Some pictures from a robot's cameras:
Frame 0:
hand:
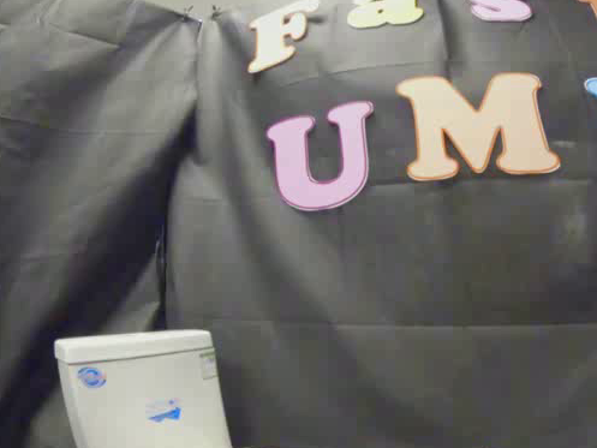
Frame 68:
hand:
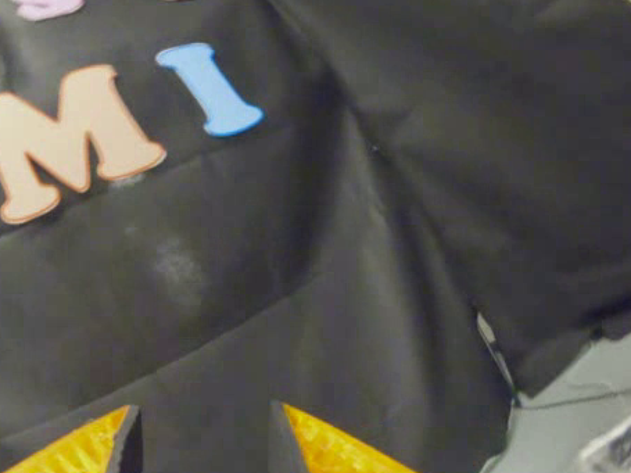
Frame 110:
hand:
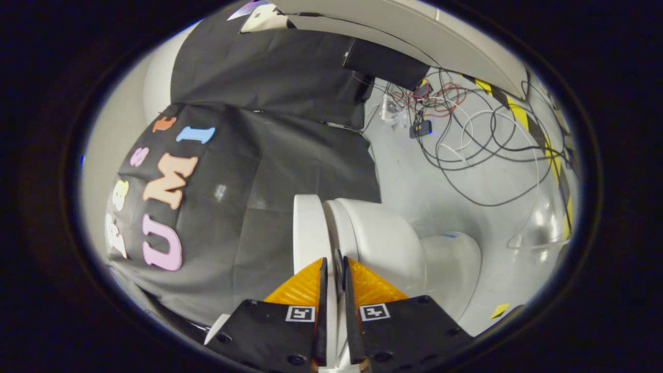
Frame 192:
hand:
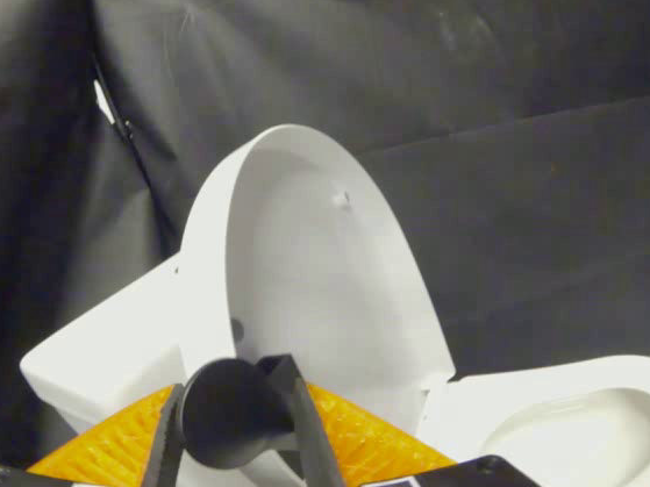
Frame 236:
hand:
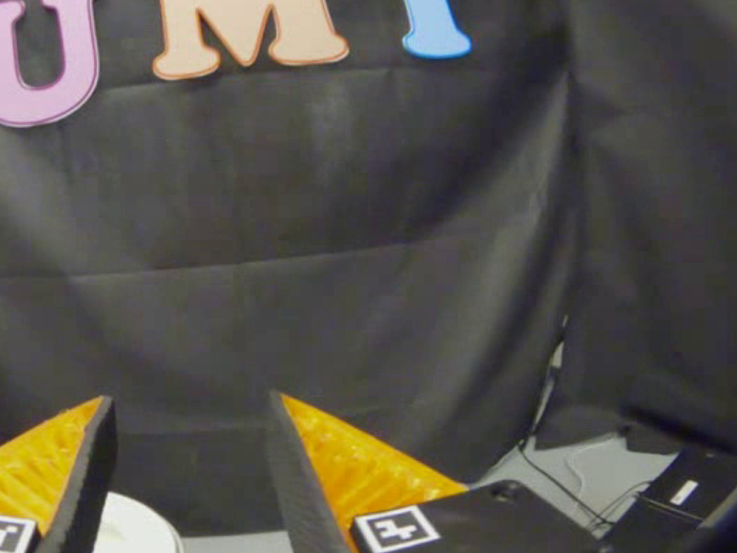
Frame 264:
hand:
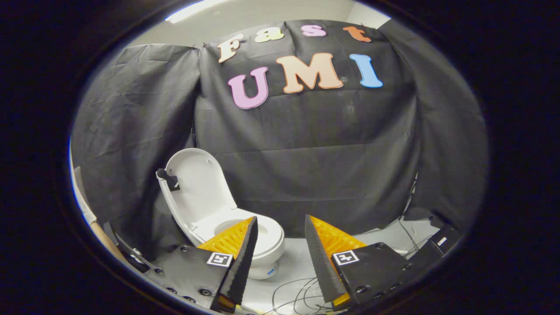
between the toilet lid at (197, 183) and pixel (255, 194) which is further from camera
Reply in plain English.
Pixel (255, 194) is deeper.

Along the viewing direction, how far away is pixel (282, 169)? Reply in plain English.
Pixel (282, 169) sits about 83.4 cm away.

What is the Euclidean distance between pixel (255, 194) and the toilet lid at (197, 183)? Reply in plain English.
Roughly 40.4 cm in a straight line.

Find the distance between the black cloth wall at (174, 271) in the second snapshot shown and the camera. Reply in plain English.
73.7 cm or so.

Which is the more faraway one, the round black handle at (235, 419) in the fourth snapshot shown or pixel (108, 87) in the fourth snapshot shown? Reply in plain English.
My answer is pixel (108, 87) in the fourth snapshot shown.

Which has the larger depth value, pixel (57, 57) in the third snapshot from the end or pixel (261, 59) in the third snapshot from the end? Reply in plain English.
Pixel (261, 59) in the third snapshot from the end, it's more distant.

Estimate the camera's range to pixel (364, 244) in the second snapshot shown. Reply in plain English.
Close to 96.5 cm.

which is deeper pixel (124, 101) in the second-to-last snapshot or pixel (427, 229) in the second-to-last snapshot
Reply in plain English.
That's pixel (427, 229) in the second-to-last snapshot.

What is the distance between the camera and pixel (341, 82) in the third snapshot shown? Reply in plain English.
That's 93.7 cm.

